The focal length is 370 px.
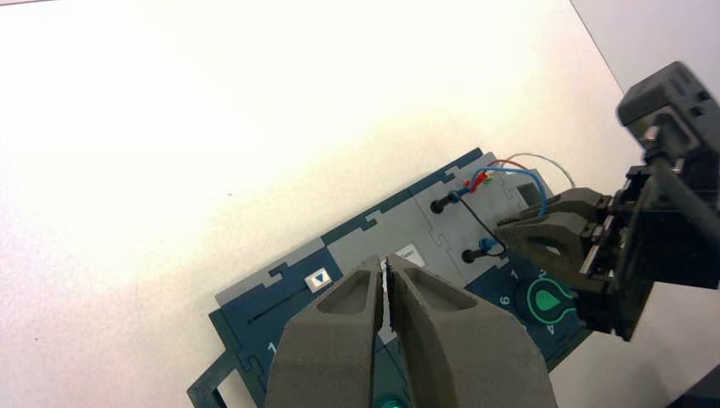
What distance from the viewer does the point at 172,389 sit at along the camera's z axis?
13.32 inches

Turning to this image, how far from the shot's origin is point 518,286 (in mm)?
358

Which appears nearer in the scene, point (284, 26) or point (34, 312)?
point (34, 312)

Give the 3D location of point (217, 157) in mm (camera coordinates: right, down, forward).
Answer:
(-156, -55, 405)

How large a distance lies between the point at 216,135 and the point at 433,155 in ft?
0.866

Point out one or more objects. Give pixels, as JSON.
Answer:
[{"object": "blue wire", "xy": [542, 197]}]

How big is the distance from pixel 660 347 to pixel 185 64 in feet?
2.294

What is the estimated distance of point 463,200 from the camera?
1.199ft

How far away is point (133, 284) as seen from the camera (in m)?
0.353

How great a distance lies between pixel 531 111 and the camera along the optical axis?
1.758ft

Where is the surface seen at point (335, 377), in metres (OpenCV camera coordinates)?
(-0.004, 0.032, 0.070)

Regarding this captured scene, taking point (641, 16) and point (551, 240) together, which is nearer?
point (551, 240)

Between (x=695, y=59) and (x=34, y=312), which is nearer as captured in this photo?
(x=34, y=312)

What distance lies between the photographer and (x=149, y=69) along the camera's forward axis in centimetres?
41.2

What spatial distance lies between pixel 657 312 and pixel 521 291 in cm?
30.2

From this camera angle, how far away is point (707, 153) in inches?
7.22

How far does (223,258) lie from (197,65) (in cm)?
22.9

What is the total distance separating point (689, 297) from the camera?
518 mm
